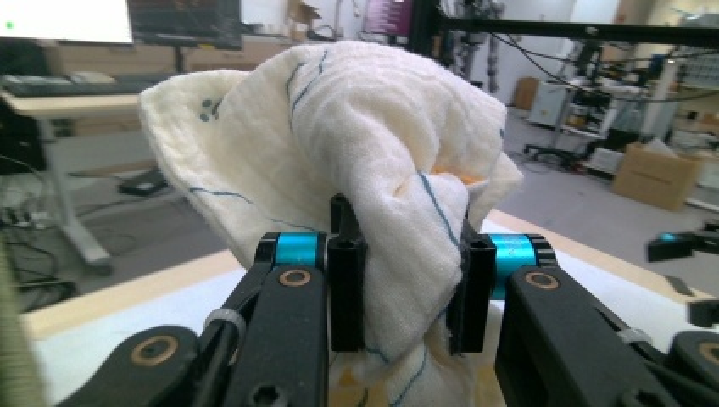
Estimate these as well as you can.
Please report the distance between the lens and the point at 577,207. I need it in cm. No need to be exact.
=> 245
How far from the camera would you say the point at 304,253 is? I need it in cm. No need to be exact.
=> 9
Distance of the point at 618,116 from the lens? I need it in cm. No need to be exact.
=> 327
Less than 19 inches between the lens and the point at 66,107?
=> no
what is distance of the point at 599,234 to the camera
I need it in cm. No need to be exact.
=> 210
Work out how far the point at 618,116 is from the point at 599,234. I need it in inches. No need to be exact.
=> 70
